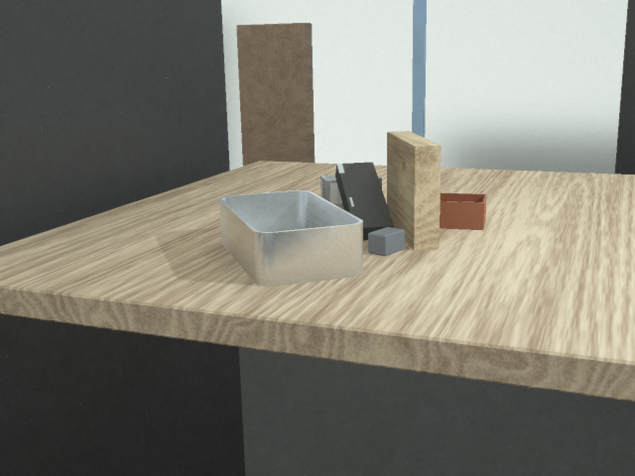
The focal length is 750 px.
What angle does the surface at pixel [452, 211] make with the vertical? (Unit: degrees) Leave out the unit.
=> 0
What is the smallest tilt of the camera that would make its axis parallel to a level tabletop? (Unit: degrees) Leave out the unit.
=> 14
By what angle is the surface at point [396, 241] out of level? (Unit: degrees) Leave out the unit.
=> 90
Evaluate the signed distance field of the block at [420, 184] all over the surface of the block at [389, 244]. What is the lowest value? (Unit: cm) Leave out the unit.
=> 0.9
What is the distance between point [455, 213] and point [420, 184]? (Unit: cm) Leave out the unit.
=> 12.0
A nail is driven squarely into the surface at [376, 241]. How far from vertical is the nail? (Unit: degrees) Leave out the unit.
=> 89
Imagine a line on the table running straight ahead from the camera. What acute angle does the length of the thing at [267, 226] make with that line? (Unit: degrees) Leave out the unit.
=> 18
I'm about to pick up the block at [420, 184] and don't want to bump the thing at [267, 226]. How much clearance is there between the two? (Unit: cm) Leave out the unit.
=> 7.8
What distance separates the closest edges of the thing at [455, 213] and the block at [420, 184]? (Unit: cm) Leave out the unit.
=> 0.9
